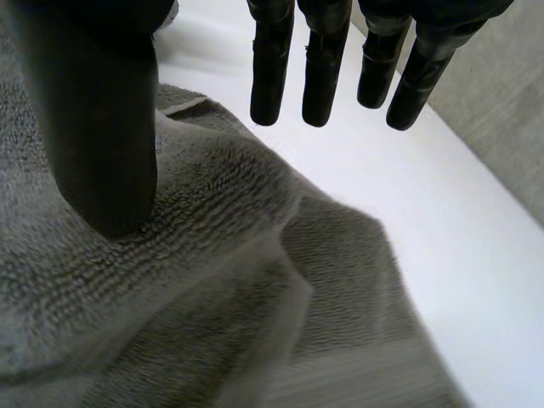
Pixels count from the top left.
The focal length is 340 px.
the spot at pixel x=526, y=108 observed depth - 0.504 meters
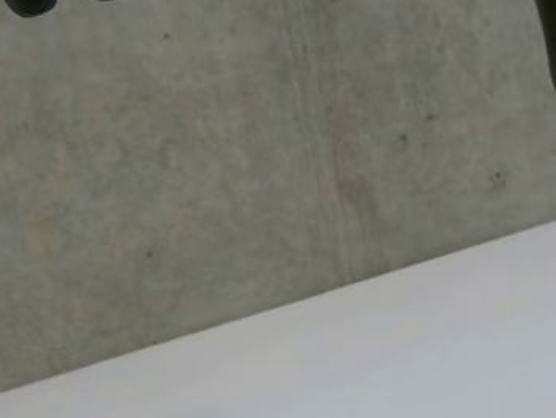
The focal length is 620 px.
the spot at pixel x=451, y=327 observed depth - 0.573 meters
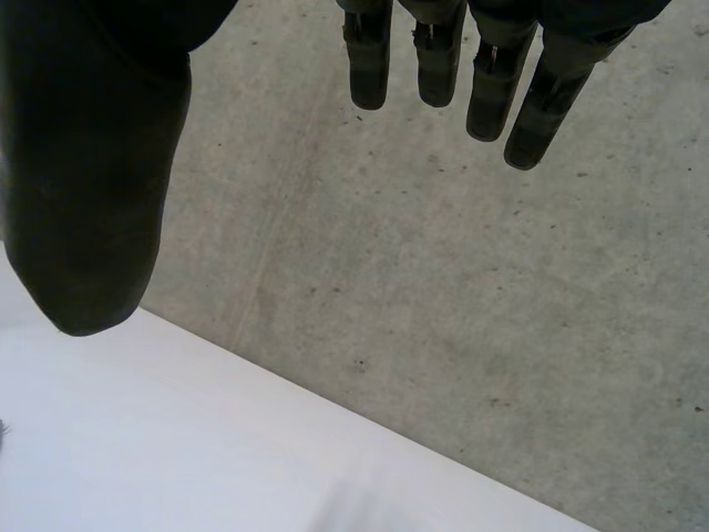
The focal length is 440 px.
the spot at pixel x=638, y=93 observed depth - 0.559 meters
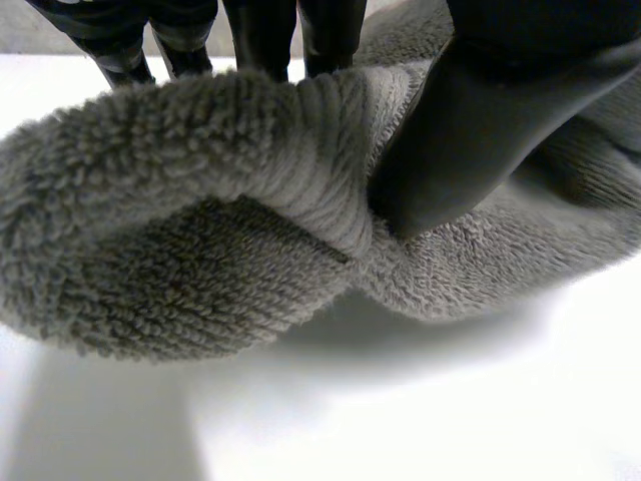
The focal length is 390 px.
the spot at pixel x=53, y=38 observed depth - 0.553 meters
